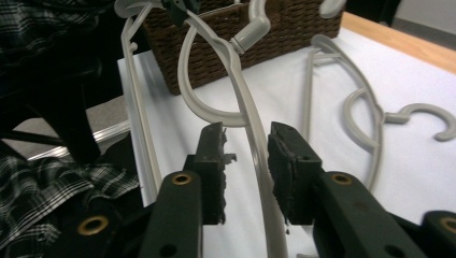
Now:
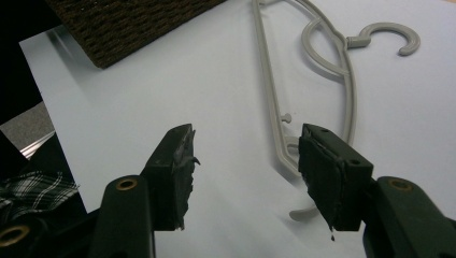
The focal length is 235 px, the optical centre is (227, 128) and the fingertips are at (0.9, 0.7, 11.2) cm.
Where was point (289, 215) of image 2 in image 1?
[296, 256]
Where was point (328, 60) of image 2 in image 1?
[363, 130]
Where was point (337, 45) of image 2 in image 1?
[375, 117]
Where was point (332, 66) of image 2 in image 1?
[366, 136]
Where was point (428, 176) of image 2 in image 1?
out of view
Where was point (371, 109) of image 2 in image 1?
[392, 183]
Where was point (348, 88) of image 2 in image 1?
[375, 159]
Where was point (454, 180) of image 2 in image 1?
out of view
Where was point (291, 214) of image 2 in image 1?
[298, 256]
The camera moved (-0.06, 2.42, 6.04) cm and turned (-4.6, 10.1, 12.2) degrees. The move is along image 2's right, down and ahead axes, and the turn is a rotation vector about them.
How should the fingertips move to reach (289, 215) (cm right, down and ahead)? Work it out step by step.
In image 1: (296, 256)
Lens distortion: small
Without the rotation = (296, 256) rotated by (4.6, -10.1, -12.2) degrees = (273, 216)
Disparity in x = 273 − 289 = -16 px
Pixels from centre = 273 − 227 = 46 px
Depth = (focal length × move right − pixels from centre × move ahead) / disparity = (235 × (-0.06) − 46 × 6.04) / (-16) = (-14.1 − 277.84) / (-16) = -291.94 / (-16) = 18.2 cm
Right of the camera = (x − centre x) × depth / focal length = (289 − 227) × 18.2 / 235 = 4.8 cm
Down from the camera = (y − centre y) × depth / focal length = (215 − 128) × 18.2 / 235 = 6.7 cm
From the fingertips = (right, down, depth) − fingertips = (4.8, 6.7, 18.2) − (0.9, 0.7, 11.2) = (3.9, 6.0, 7.0) cm
Between the fingers? no
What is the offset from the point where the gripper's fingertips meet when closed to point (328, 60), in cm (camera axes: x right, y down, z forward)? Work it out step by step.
In image 1: (363, 130)
Lens distortion: small
Without the rotation = (363, 130) rotated by (4.6, -10.1, -12.2) degrees = (309, 89)
Disparity in y = 89 − 60 = 29 px
Pixels from centre = 89 − 128 = -39 px
Depth = (focal length × move down − pixels from centre × move ahead) / disparity = (235 × 2.42 − (-39) × 6.04) / 29 = (568.7 − (-235.56)) / 29 = 804.26 / 29 = 27.7 cm
Right of the camera = (x − centre x) × depth / focal length = (328 − 227) × 27.7 / 235 = 11.9 cm
Down from the camera = (y − centre y) × depth / focal length = (60 − 128) × 27.7 / 235 = -8.0 cm
From the fingertips = (right, down, depth) − fingertips = (11.9, -8.0, 27.7) − (0.9, 0.7, 11.2) = (11.0, -8.7, 16.5) cm
Between the fingers? no
